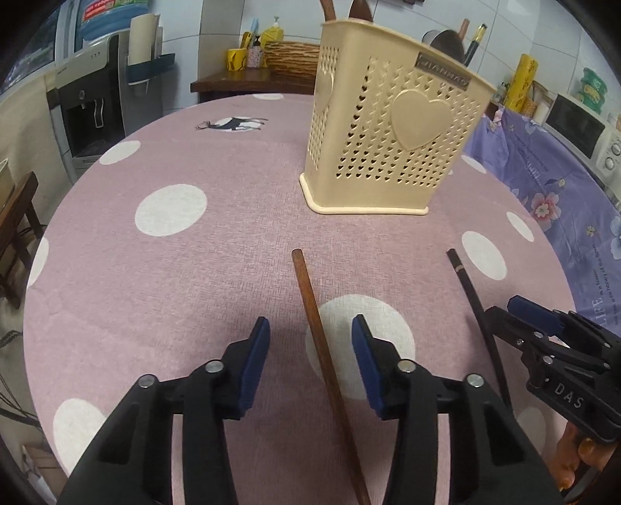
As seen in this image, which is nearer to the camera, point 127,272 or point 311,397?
point 311,397

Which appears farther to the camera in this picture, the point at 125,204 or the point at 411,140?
the point at 125,204

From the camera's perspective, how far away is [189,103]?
65.3 centimetres

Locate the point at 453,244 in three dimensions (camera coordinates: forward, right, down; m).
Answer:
(0.209, 0.143, -0.016)

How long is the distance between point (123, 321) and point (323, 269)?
142 millimetres

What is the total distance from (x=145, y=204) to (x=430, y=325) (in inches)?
10.19

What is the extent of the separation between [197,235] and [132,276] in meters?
0.059

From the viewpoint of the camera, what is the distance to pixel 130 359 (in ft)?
0.330

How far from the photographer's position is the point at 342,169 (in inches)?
6.71

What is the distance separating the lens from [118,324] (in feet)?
0.363

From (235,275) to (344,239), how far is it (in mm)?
88

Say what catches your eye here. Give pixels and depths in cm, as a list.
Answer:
- brown chopstick (311, 303): 14.1 cm

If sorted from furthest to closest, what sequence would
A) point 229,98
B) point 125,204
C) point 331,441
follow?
point 229,98, point 125,204, point 331,441

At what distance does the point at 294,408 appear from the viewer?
106 millimetres

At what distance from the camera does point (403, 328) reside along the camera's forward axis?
0.476 feet

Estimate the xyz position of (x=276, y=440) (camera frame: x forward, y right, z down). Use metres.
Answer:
(0.094, -0.017, 0.090)

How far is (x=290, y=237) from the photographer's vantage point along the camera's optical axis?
0.178m

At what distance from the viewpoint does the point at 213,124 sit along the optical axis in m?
0.299
